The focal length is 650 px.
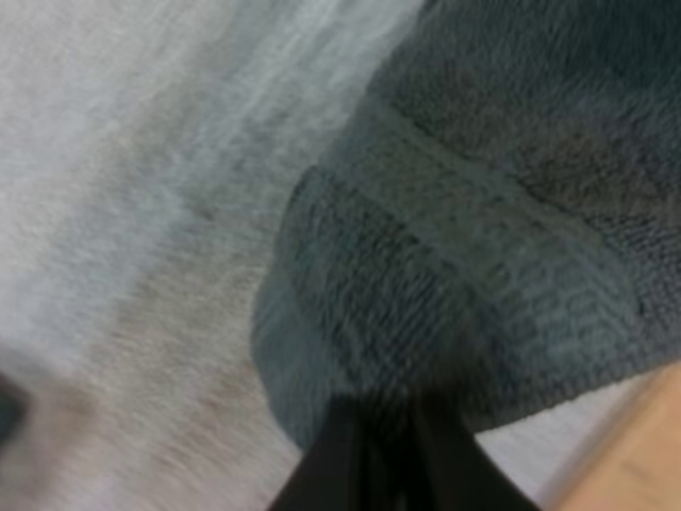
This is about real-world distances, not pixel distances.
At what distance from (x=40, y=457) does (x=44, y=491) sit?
0.057ft

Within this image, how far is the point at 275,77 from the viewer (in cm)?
27.2

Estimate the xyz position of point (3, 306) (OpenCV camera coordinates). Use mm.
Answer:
(-159, 18, 296)

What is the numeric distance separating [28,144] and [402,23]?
168 millimetres

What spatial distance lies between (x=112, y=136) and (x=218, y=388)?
12.0cm

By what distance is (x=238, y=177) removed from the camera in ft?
0.920

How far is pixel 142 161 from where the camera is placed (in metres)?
0.282

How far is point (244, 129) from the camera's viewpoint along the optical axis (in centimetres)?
27.7

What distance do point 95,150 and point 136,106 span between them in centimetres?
2.7

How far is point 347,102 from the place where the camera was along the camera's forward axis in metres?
0.272

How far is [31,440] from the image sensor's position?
307 mm

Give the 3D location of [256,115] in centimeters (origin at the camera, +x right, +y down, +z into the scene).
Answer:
(-4.1, -6.4, 27.5)

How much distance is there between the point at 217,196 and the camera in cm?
28.2

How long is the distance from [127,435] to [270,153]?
0.147 meters

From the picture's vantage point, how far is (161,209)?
28.5 cm

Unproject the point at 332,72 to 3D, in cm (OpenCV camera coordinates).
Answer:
(-0.9, -8.1, 27.1)

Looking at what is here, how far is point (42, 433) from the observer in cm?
30.6

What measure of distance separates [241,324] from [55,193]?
99 millimetres
